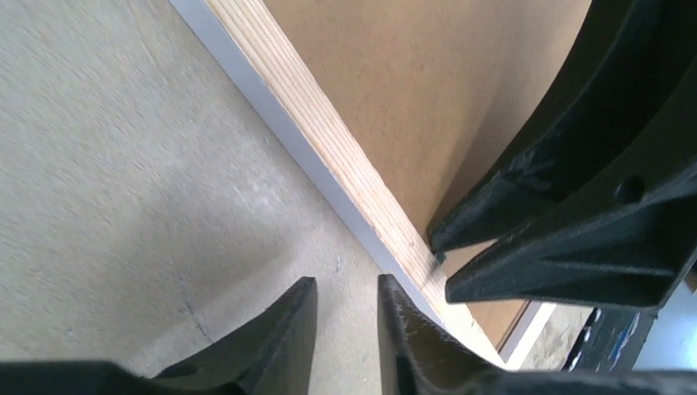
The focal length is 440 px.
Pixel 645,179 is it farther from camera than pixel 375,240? No
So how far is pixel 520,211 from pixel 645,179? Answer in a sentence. The actual distance between pixel 520,211 and pixel 645,179 is close to 63mm.
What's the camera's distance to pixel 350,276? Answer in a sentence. Pixel 350,276 sits 186mm from the camera.
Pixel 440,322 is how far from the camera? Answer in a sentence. From the viewpoint of this photo, pixel 440,322 is 198mm away.
